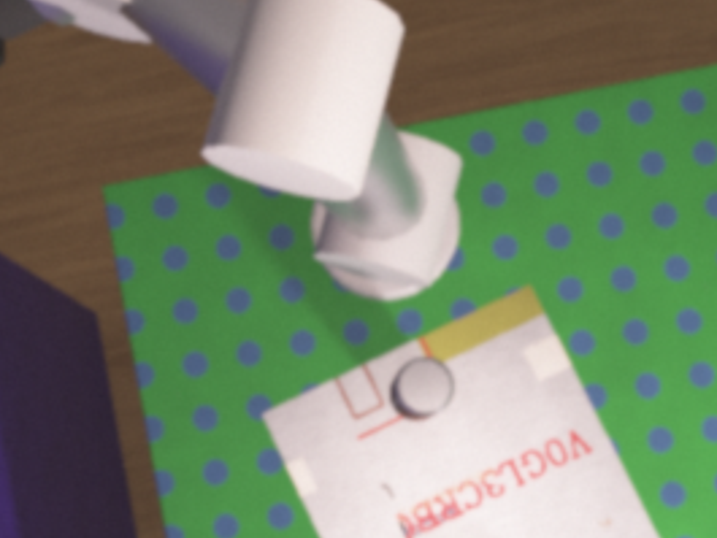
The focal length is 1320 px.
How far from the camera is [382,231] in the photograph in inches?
44.12

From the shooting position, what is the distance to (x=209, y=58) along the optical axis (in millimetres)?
885

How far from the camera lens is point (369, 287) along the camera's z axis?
1.266 metres

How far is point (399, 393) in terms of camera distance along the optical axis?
1.153 meters

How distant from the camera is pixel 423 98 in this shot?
7.442 feet

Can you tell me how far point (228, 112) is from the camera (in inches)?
33.56
